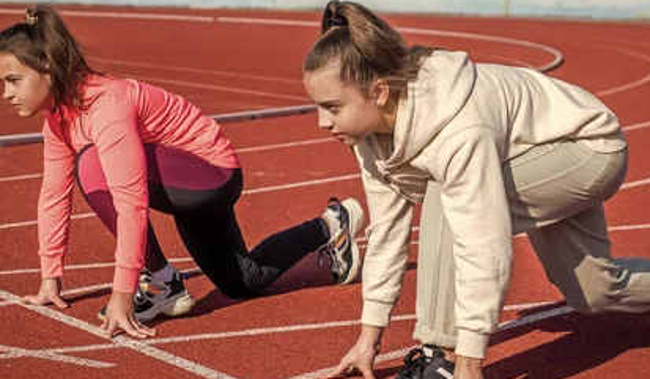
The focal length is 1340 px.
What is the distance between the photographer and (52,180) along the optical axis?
5.35m

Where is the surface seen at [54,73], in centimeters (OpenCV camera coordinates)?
(-99, -43, 493)

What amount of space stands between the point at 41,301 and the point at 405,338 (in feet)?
4.96

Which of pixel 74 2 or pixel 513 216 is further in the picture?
pixel 74 2

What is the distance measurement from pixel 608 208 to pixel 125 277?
11.8 ft

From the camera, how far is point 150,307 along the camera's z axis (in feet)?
17.4

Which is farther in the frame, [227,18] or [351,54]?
[227,18]

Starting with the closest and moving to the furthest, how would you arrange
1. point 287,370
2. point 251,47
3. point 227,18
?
point 287,370 → point 251,47 → point 227,18

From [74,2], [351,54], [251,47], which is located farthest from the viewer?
[74,2]

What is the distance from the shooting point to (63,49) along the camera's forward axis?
4956 millimetres

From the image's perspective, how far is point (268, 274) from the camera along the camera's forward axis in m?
5.62

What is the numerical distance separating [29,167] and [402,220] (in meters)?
4.99

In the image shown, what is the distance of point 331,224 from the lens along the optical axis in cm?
598

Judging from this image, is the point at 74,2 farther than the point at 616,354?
Yes

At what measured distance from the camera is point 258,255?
5.67 meters

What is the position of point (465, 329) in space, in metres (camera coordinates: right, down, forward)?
(0.41, 0.41, 3.94)

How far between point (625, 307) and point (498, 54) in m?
13.8

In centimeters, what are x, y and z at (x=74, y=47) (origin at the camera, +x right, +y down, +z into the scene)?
(-93, -53, 501)

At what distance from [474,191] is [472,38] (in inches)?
654

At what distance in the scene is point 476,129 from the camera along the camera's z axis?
383 centimetres

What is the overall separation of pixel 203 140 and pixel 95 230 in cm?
174

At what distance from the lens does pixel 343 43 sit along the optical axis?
12.5ft

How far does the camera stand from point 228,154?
18.1 ft
